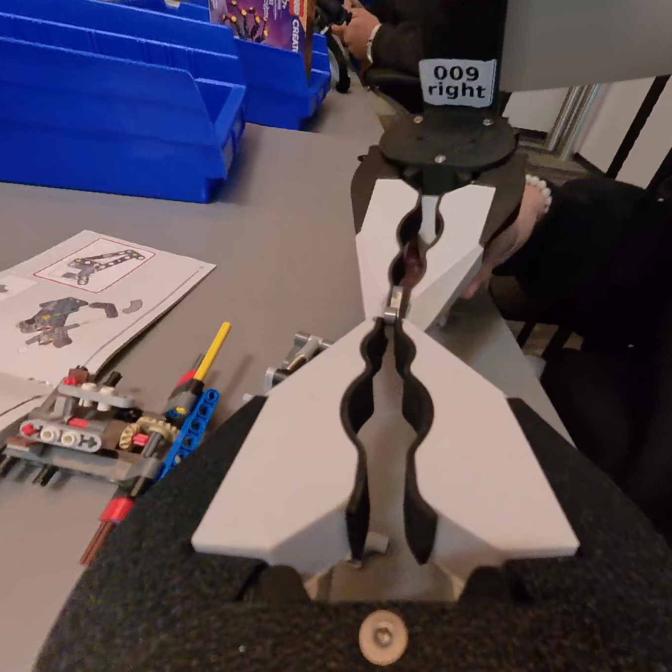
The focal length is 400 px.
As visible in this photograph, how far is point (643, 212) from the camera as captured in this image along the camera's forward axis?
11.12 inches

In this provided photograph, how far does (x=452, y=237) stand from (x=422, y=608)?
16.4 cm

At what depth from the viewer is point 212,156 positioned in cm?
35.4

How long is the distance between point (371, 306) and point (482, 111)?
0.474 feet

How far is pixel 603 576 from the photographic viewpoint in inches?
2.06

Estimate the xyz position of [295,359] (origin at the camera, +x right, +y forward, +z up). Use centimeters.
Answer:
(-1.8, 20.9, -1.4)

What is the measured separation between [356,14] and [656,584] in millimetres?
1159

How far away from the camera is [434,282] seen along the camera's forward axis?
171 millimetres

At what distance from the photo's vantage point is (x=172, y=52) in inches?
18.75

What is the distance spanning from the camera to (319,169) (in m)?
0.483

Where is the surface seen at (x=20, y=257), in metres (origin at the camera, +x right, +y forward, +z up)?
(-0.205, 0.302, 0.049)

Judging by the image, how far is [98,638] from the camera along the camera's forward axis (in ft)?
0.180

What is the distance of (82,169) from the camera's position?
36.7 cm

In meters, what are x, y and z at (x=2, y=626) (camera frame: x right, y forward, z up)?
(-0.112, 0.145, -0.101)

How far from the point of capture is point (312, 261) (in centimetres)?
33.5

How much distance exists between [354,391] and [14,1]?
576 millimetres
